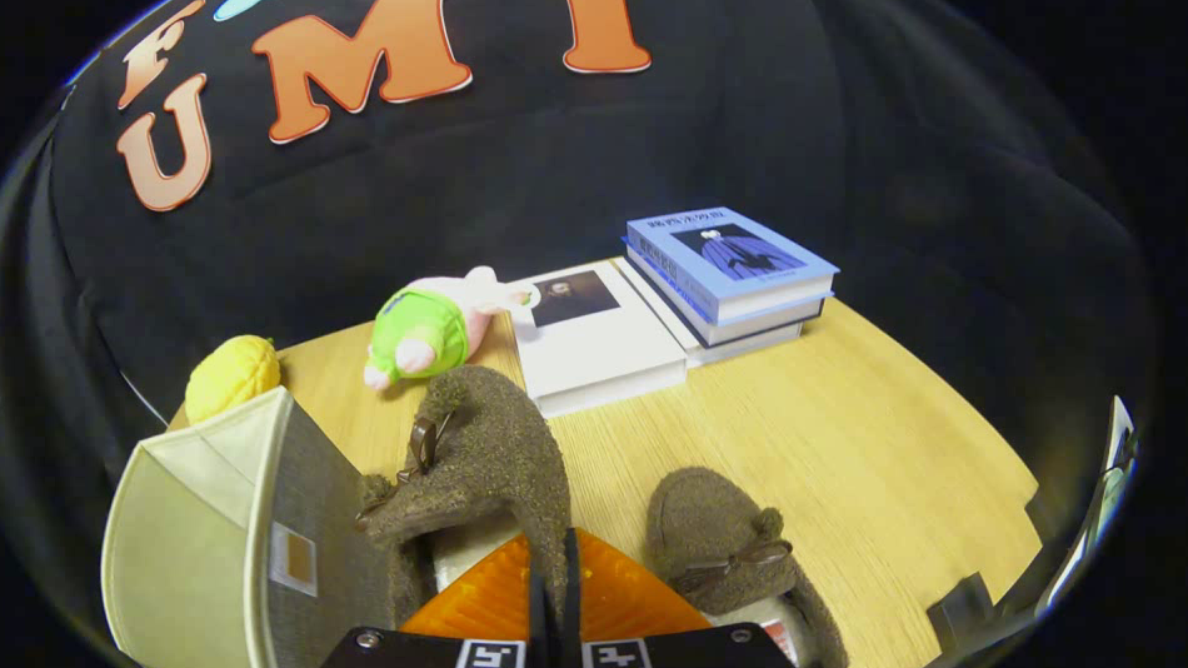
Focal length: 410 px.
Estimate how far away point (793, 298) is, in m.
0.376
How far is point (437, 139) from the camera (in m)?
0.565
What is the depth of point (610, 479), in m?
0.332
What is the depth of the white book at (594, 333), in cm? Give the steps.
Real size ≈ 16.6 cm
Edges: (517, 353), (657, 318)
Size in the image = √((657 - 517)² + (353 - 318)²) = 144 px
Depth = focal length · real size / size in the image = 410 · 16.6 / 144 = 47.3 cm
